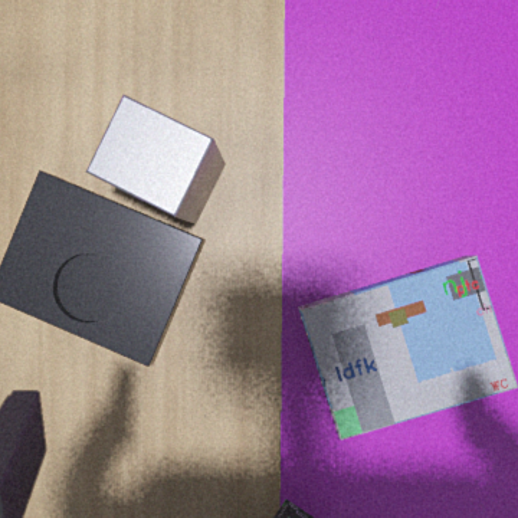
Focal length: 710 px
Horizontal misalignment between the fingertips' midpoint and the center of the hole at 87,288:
0.083m
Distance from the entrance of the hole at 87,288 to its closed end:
0.006m
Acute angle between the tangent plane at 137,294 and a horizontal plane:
0°
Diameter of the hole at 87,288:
0.029m
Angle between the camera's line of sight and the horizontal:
89°
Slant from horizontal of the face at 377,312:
0°
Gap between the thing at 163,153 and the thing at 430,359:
0.056m
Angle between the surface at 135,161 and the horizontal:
0°
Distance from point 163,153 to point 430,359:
0.138m
